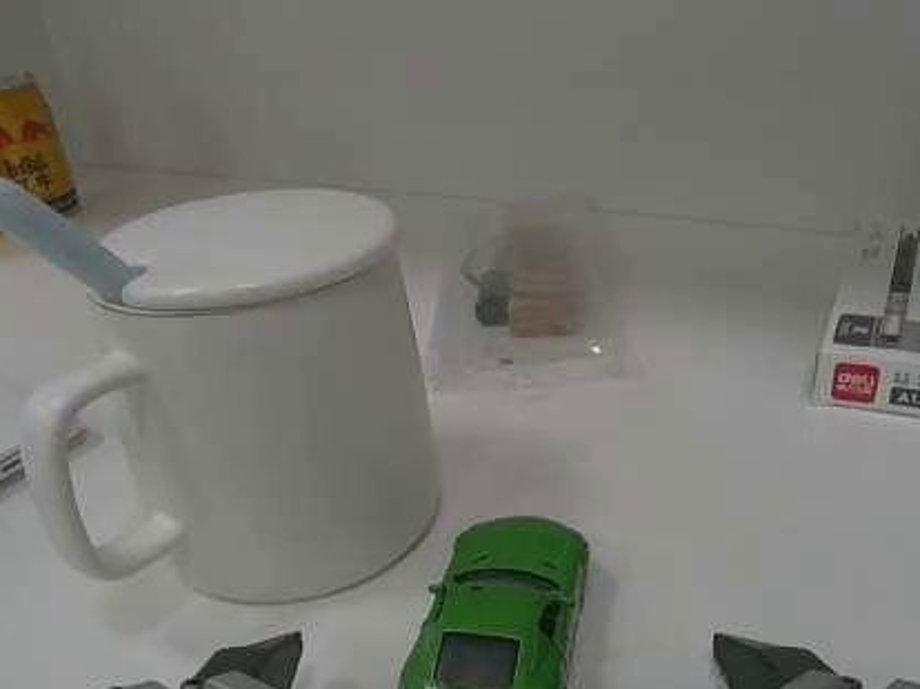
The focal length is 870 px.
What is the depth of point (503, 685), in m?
0.191
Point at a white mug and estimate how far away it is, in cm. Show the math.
Pixel: (263, 361)
Edges: (24, 433), (422, 373)
Size in pixels = √((422 − 24)² + (433 − 373)²) = 402 px
Actual size ≈ 10.5 cm
Distance = focal length × actual size / size in pixels = 870 × 10.5 / 402 = 22.7 cm
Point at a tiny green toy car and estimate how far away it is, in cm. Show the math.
Pixel: (490, 656)
Edges: (429, 615), (574, 634)
Size in pixels = √((574 − 429)² + (634 − 615)²) = 146 px
Actual size ≈ 3.6 cm
Distance = focal length × actual size / size in pixels = 870 × 3.6 / 146 = 21.5 cm
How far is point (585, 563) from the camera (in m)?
0.242
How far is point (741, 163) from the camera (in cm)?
47.0
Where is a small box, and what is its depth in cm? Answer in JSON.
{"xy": [914, 323], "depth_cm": 31.7}
